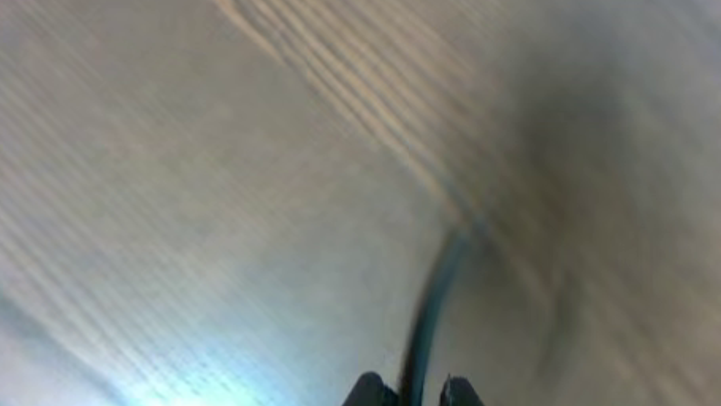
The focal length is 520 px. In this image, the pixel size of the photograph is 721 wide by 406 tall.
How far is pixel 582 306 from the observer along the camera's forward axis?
28.0cm

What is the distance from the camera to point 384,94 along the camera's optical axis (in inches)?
12.12

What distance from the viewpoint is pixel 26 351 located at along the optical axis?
0.913ft

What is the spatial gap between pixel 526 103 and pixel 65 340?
0.287 metres

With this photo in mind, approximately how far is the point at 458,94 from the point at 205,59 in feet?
0.491

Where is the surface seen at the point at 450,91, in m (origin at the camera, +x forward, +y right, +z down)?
(0.308, 0.055, -0.067)

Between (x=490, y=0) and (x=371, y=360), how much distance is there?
23.0cm

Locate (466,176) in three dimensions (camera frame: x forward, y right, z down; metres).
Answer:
(0.297, 0.062, -0.015)

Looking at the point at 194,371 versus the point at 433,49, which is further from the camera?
the point at 433,49

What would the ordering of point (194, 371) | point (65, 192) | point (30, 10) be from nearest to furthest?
point (194, 371) < point (65, 192) < point (30, 10)

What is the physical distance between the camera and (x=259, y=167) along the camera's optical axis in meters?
0.299

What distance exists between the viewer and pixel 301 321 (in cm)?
28.0

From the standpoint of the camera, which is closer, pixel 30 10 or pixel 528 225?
pixel 528 225

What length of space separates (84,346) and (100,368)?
0.014 meters

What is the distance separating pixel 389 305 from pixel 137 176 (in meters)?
0.156

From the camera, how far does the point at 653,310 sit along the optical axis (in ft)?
0.917

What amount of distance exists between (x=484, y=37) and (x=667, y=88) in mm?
121

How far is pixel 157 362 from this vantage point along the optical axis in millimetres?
276

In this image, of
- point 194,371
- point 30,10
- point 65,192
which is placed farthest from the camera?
point 30,10

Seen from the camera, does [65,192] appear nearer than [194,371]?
No

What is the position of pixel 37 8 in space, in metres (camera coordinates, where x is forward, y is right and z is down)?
(0.319, -0.184, -0.111)

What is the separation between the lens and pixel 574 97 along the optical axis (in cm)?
30.8

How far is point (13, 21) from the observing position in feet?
1.042
